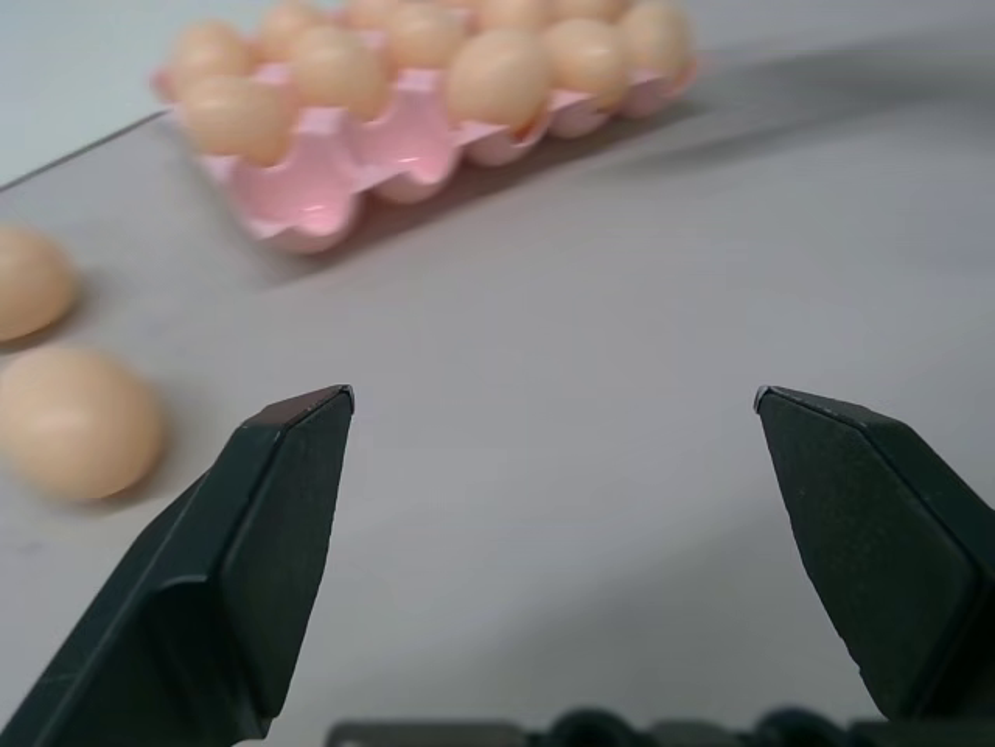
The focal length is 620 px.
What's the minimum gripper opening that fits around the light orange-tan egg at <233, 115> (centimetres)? about 4.2 centimetres
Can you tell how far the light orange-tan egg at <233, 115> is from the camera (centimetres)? about 23.1 centimetres
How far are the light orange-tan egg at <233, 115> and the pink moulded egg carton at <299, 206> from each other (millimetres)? about 41 millimetres
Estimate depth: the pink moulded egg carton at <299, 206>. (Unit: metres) about 0.240 metres
